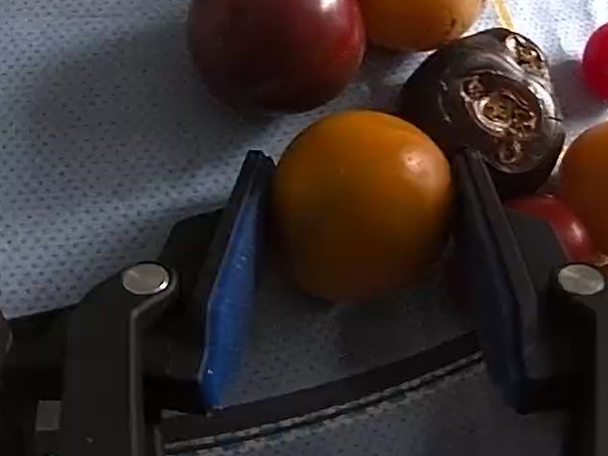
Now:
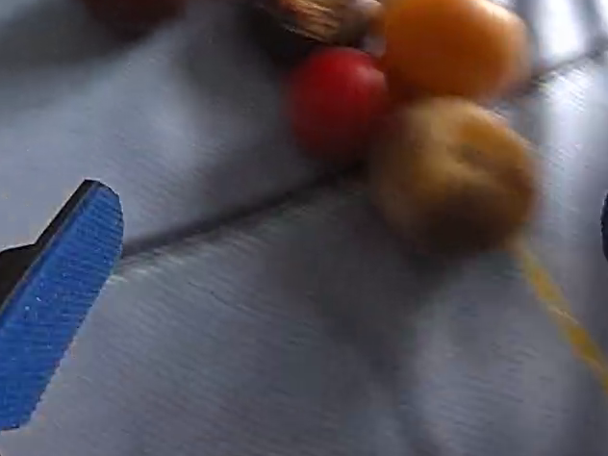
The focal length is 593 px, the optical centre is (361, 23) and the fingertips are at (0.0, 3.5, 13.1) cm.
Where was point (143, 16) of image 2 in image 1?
[290, 98]
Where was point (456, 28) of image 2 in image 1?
out of view
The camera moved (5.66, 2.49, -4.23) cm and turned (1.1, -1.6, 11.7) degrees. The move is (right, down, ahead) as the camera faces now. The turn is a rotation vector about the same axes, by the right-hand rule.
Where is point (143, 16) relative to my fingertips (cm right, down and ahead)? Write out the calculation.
In image 1: (290, 98)
Lens distortion: small
With the camera's turn undone = (290, 98) rotated by (-1.1, 1.6, -11.7) degrees = (324, 120)
Parallax in x = 324 − 143 = 181 px
Pixels from centre = 324 − 361 = -37 px
Depth = (focal length × move right − pixels from centre × move ahead) / parallax = (593 × 5.66 − (-37) × (-4.23)) / 181 = (3356.38 − 156.51) / 181 = 3199.87 / 181 = 17.7 cm
Right of the camera ≈ -6.8 cm
Down from the camera ≈ -0.2 cm
Offset = (right, down, depth) − fingertips = (-6.8, -0.2, 17.7) − (0.0, 3.5, 13.1) = (-6.8, -3.7, 4.6) cm
Between the fingers? no
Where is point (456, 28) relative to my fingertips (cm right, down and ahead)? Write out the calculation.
In image 1: out of view, so can't triangulate
Depth ≈ 15.7 cm
Right of the camera = (x − centre x) × depth / focal length = (456 − 361) × 15.7 / 593 = 2.5 cm
Down from the camera = (y − centre y) × depth / focal length = (28 − 23) × 15.7 / 593 = 0.1 cm
Offset = (right, down, depth) − fingertips = (2.5, 0.1, 15.7) − (0.0, 3.5, 13.1) = (2.5, -3.4, 2.6) cm
Between the fingers? no
